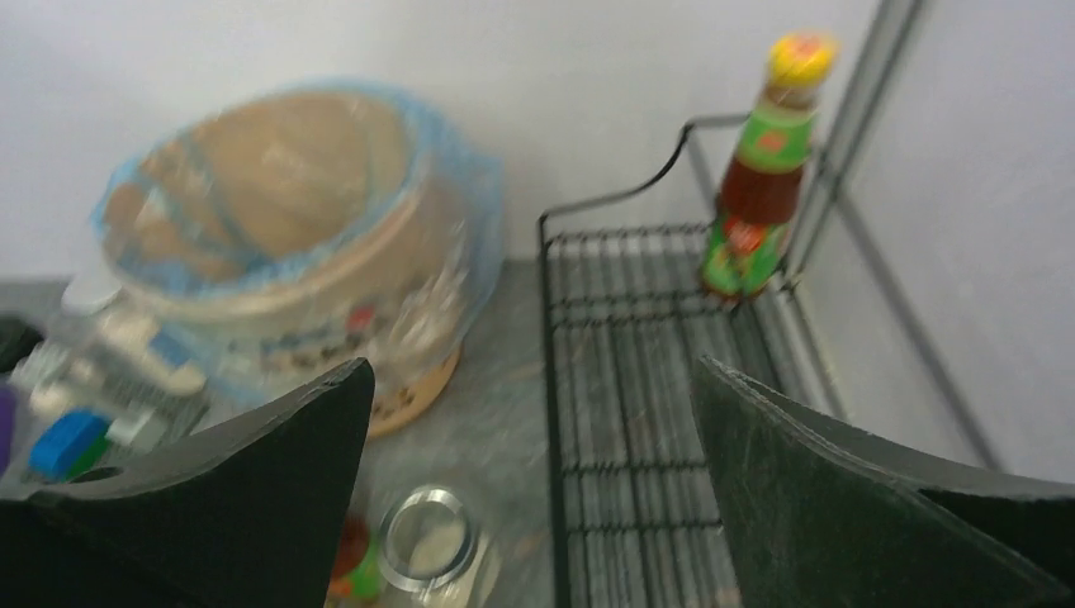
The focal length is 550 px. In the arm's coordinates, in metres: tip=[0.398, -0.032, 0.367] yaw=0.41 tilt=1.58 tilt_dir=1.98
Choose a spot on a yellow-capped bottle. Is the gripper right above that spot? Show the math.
Yellow-capped bottle: pixel (763, 177)
Going straight down, the gripper lands: below the image
Offset right in the image ≈ 0.135 m
Offset up in the image ≈ 0.189 m
Image right, in the arm's axes = (cos(yaw), sin(yaw)) = (cos(0.41), sin(0.41)) = (0.917, 0.399)
Image up, in the arm's axes = (-sin(yaw), cos(yaw)) = (-0.399, 0.917)
Move = offset right × image right + offset up × image up = 0.135 × (0.917, 0.399) + 0.189 × (-0.399, 0.917) = (0.048, 0.227) m
New position = tip + move = (0.398, -0.032) + (0.048, 0.227) = (0.446, 0.195) m
Length of the move = √(0.048² + 0.227²) = 0.232 m
Lined up (within 0.02 m)? 0.232 ≥ 0.02, so no
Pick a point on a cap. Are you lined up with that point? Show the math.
Cap: pixel (804, 51)
Going straight down, the gripper lands: below the image
Offset right in the image ≈ 0.143 m
Offset up in the image ≈ 0.203 m
Image right, in the arm's axes = (cos(yaw), sin(yaw)) = (cos(0.41), sin(0.41)) = (0.917, 0.399)
Image up, in the arm's axes = (-sin(yaw), cos(yaw)) = (-0.399, 0.917)
Move = offset right × image right + offset up × image up = 0.143 × (0.917, 0.399) + 0.203 × (-0.399, 0.917) = (0.050, 0.243) m
New position = tip + move = (0.398, -0.032) + (0.050, 0.243) = (0.448, 0.211) m
Length of the move = √(0.050² + 0.243²) = 0.248 m
Lined up (within 0.02 m)? 0.248 ≥ 0.02, so no
